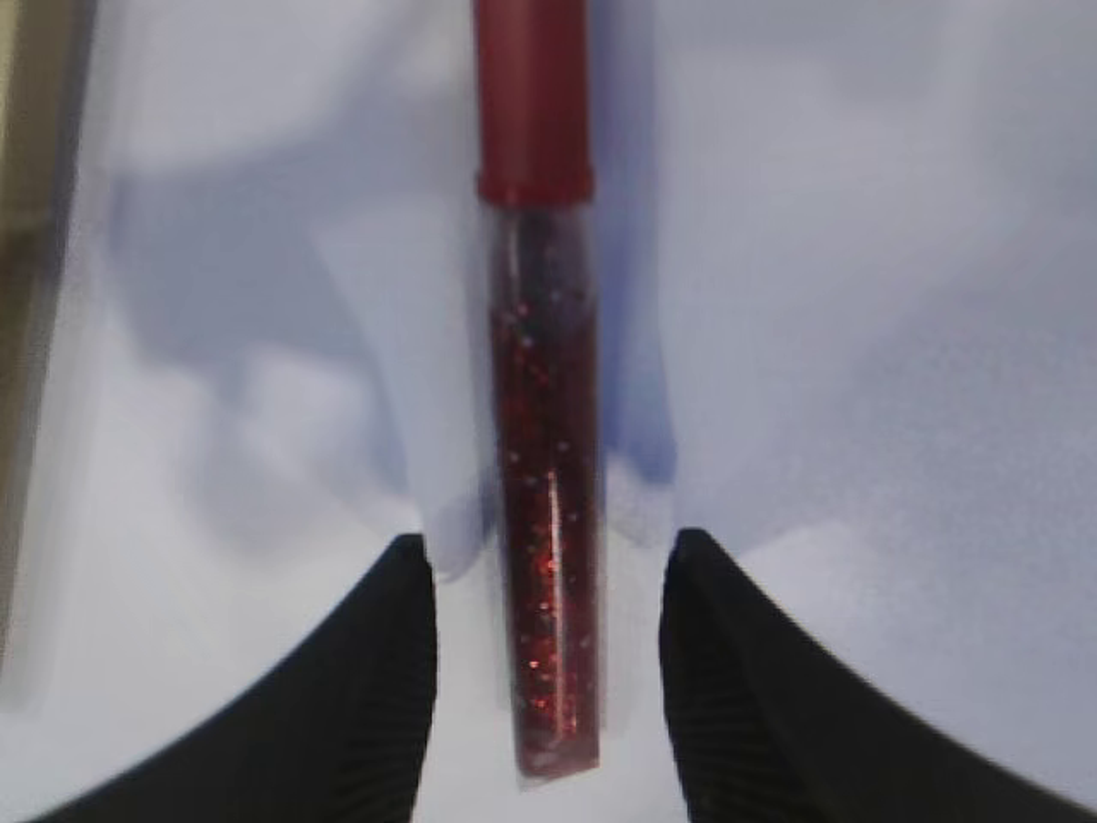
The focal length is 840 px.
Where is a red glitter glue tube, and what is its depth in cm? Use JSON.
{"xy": [544, 431], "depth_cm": 10.8}
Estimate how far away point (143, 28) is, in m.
0.100
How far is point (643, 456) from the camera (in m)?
0.123
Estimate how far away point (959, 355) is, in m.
0.114
